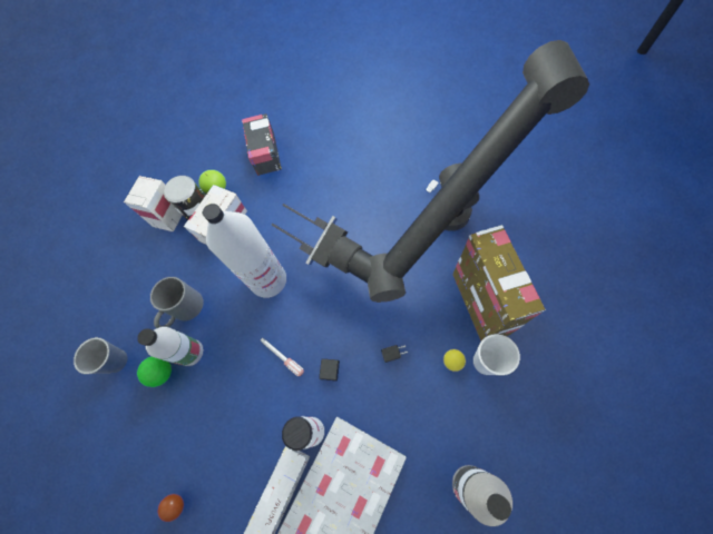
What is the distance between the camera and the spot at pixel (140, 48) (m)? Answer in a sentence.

It's about 1.237 m away.

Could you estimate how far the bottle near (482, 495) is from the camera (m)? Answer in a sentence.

The bottle near (482, 495) sits about 0.544 m away.

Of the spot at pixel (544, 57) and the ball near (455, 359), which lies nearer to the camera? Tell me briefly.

The spot at pixel (544, 57), it seems.

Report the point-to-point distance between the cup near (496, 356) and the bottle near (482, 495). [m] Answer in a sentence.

My estimate is 0.289 m.

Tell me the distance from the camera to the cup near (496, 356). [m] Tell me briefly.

Roughly 0.768 m from the viewpoint.

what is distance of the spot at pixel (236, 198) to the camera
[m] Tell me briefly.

0.895 m from the camera.

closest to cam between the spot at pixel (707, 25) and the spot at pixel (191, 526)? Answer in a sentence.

The spot at pixel (191, 526) is closer.

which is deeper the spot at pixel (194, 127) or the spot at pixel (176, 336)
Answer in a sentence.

The spot at pixel (194, 127) is further away.

